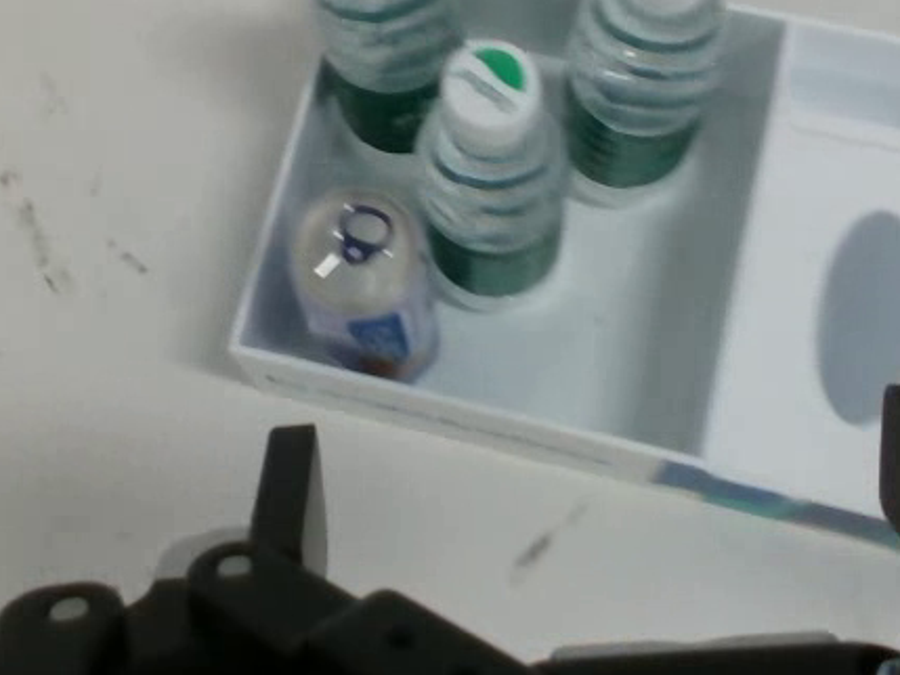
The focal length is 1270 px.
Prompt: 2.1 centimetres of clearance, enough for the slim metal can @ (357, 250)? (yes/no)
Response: No.

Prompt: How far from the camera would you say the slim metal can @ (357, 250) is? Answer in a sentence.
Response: From the viewpoint of this photo, the slim metal can @ (357, 250) is 46.2 centimetres away.

